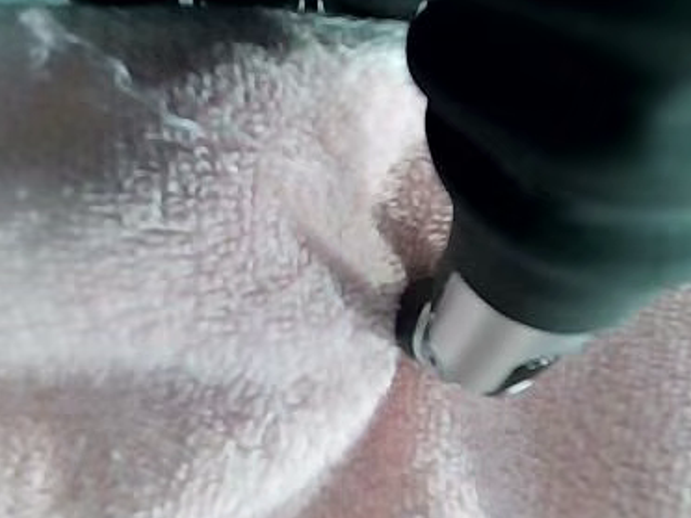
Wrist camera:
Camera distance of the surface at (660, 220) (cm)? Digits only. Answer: 6.4
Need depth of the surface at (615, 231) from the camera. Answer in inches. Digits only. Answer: 2.6
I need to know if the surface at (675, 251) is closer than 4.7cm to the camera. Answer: nope
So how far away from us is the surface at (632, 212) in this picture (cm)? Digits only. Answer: 6.4
